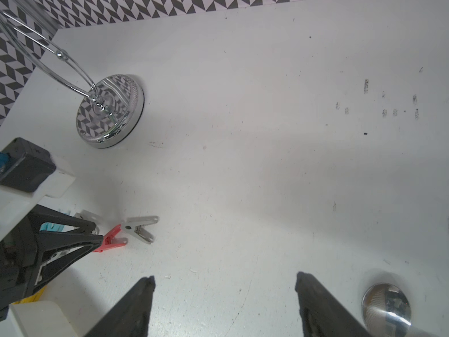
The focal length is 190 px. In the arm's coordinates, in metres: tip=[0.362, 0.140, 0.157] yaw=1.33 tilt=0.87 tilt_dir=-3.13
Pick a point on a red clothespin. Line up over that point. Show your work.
Red clothespin: pixel (111, 240)
Where the gripper would land: (248, 264)
Gap right in the image ≈ -0.197 m
Gap up in the image ≈ 0.025 m
Image right, in the arm's axes = (cos(yaw), sin(yaw)) = (cos(1.33), sin(1.33)) = (0.238, 0.971)
Image up, in the arm's axes = (-sin(yaw), cos(yaw)) = (-0.971, 0.238)
Move = gap right × image right + gap up × image up = -0.197 × (0.238, 0.971) + 0.025 × (-0.971, 0.238) = (-0.071, -0.185) m
Target = tip + move = (0.362, 0.140) + (-0.071, -0.185) = (0.291, -0.045) m
Length of the move = √((-0.071)² + (-0.185)²) = 0.198 m
Already lined up (within 0.02 m)? 0.198 ≥ 0.02, so no
